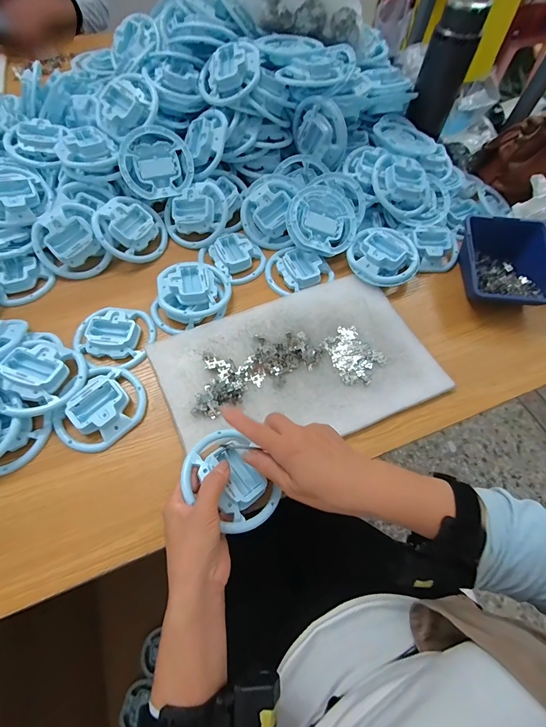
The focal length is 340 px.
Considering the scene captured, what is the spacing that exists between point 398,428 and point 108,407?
342 millimetres

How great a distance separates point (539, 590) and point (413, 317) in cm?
34.6

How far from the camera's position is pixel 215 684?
26.6 centimetres

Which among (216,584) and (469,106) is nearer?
(216,584)

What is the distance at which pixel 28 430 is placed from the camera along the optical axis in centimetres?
38.9

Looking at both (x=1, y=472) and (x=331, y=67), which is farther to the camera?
(x=331, y=67)

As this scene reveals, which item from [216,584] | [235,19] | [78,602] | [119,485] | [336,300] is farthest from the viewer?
[78,602]

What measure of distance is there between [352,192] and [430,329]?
0.803ft

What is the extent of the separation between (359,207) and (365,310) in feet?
0.574

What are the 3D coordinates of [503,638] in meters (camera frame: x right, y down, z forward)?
(0.152, 0.181, 0.225)

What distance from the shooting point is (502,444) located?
1.113m

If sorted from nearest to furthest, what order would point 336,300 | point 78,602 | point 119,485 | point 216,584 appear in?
1. point 216,584
2. point 119,485
3. point 336,300
4. point 78,602

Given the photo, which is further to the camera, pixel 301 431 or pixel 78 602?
pixel 78 602

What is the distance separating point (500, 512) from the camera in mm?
285

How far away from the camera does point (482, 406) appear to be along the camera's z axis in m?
0.430

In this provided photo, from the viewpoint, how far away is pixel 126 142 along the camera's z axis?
0.499 metres

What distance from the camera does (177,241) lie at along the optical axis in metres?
0.539

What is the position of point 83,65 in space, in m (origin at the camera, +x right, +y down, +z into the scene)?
(-0.404, -0.635, 0.728)

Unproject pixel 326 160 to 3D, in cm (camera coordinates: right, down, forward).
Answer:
(8.6, -32.9, 55.0)

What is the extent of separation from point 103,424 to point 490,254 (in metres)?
0.596

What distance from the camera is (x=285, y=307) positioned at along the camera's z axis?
0.484 m

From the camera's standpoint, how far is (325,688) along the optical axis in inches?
12.66

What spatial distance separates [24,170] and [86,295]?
221 mm
